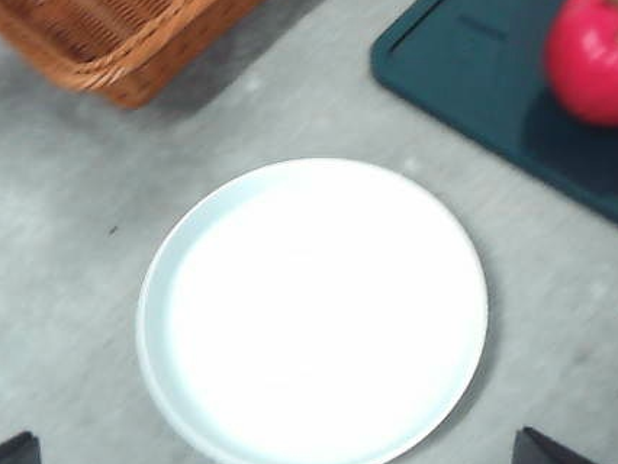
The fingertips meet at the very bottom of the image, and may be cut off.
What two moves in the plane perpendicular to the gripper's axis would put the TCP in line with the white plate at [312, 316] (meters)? The alignment correction needed for the white plate at [312, 316] in the gripper's frame is 0.019 metres right and 0.070 metres down.
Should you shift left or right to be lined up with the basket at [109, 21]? The basket at [109, 21] lies to the gripper's left.
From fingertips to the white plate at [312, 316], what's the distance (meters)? The distance from the fingertips to the white plate at [312, 316] is 0.237 metres.
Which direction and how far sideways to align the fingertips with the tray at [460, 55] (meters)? Measured sideways from the fingers, the position of the tray at [460, 55] is 0.115 metres right.
